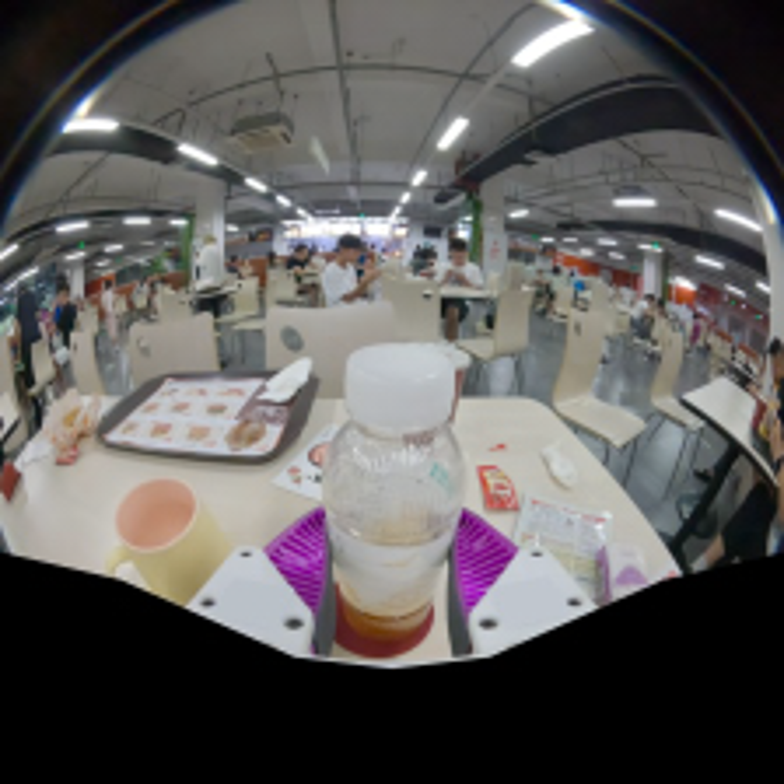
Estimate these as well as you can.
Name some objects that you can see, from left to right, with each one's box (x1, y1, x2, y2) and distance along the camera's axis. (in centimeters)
1. dark serving tray: [98, 371, 318, 466]; 45.8 cm
2. yellow mug: [105, 480, 231, 606]; 19.1 cm
3. beige chair: [130, 312, 220, 385]; 70.9 cm
4. beige chair: [161, 290, 192, 322]; 179.6 cm
5. crumpled white napkin: [259, 357, 312, 402]; 53.7 cm
6. beige chair: [266, 301, 396, 399]; 77.2 cm
7. beige chair: [382, 276, 441, 343]; 168.3 cm
8. beige chair: [458, 287, 532, 392]; 182.6 cm
9. red sauce packet: [476, 466, 518, 511]; 33.6 cm
10. crumpled white napkin: [542, 444, 578, 486]; 37.5 cm
11. beige chair: [550, 284, 574, 326]; 430.1 cm
12. beige chair: [553, 312, 648, 452]; 128.9 cm

